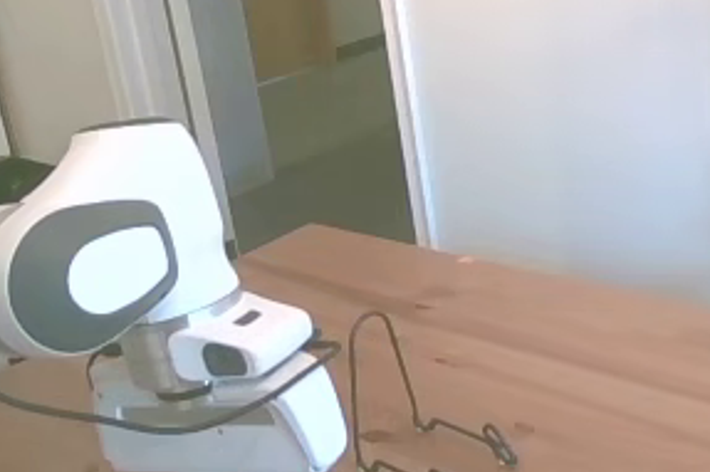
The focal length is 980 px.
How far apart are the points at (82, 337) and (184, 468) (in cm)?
17.7
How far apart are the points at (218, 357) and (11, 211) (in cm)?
15.6
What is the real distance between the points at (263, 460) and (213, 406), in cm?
5.0
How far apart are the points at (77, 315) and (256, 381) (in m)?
0.127
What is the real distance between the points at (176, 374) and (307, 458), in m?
0.102
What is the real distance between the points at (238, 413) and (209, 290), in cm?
8.7
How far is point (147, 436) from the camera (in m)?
0.698
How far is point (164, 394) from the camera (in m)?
0.664
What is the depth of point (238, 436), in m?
0.658
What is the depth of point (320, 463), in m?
0.635
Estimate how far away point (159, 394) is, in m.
0.667
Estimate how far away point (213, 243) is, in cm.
66.0
